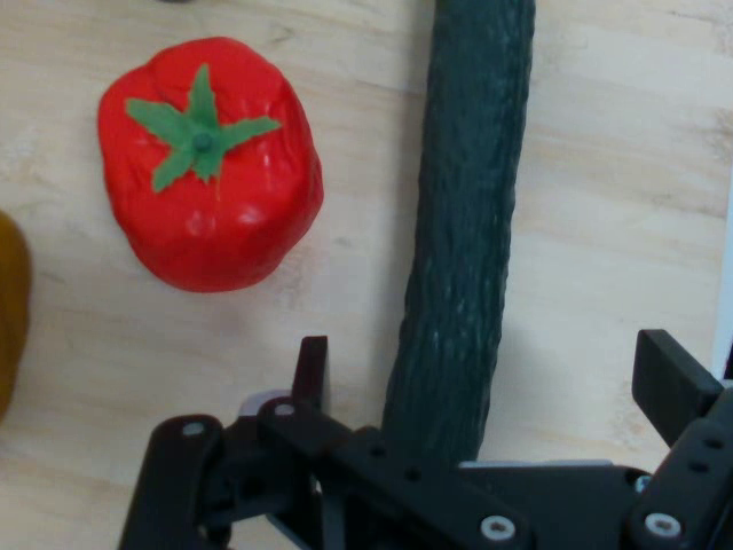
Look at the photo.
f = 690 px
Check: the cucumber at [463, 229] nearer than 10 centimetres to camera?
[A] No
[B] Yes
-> [A]
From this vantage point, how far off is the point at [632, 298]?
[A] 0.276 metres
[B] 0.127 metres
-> [A]
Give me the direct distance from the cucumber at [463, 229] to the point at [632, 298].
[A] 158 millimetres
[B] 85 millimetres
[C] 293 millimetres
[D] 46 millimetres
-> [B]
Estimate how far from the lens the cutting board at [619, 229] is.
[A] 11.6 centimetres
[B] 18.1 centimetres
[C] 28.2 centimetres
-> [C]
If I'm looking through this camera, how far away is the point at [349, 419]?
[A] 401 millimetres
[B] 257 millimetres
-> [B]
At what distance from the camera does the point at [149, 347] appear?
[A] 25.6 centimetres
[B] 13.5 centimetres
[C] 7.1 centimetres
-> [A]
